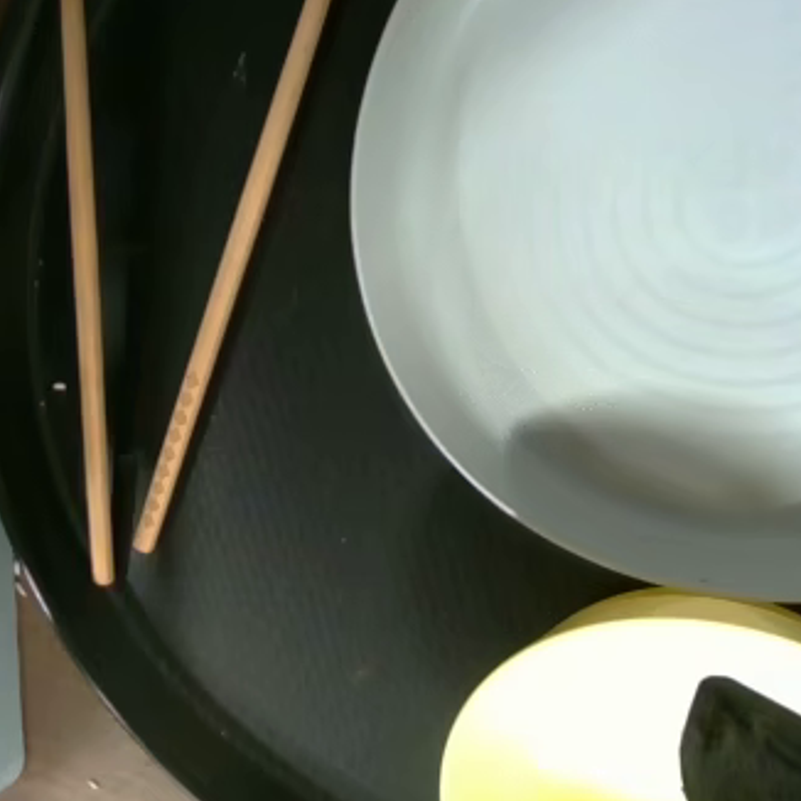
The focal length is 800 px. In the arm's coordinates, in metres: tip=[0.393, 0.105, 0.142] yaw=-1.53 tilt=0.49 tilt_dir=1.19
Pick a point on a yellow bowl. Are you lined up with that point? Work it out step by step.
Yellow bowl: pixel (561, 794)
Going straight down, the gripper lands at: (524, 440)
Gap right in the picture ≈ 0.020 m
Gap up in the picture ≈ -0.103 m
Picture right, in the arm's axes = (cos(yaw), sin(yaw)) = (cos(-1.53), sin(-1.53)) = (0.041, -0.999)
Picture up, in the arm's axes = (-sin(yaw), cos(yaw)) = (0.999, 0.041)
Move = gap right × picture right + gap up × picture up = 0.020 × (0.041, -0.999) + (-0.103) × (0.999, 0.041) = (-0.102, -0.024) m
Goal = tip + move = (0.393, 0.105) + (-0.102, -0.024) = (0.291, 0.081) m
Distance to move = √((-0.102)² + (-0.024)²) = 0.105 m
Lined up (within 0.02 m)? 0.105 ≥ 0.02, so no
